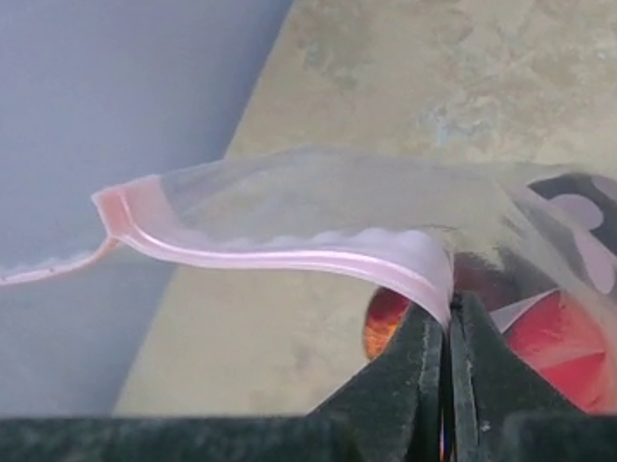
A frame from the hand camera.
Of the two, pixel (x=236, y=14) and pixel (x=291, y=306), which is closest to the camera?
Pixel (x=291, y=306).
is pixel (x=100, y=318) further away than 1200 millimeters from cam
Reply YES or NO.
NO.
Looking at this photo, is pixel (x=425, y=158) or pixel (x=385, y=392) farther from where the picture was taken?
Pixel (x=425, y=158).
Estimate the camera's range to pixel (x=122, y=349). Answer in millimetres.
722 millimeters.
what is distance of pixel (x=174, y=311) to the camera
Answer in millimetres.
683 millimeters.
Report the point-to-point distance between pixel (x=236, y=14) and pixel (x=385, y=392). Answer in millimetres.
642 millimeters.
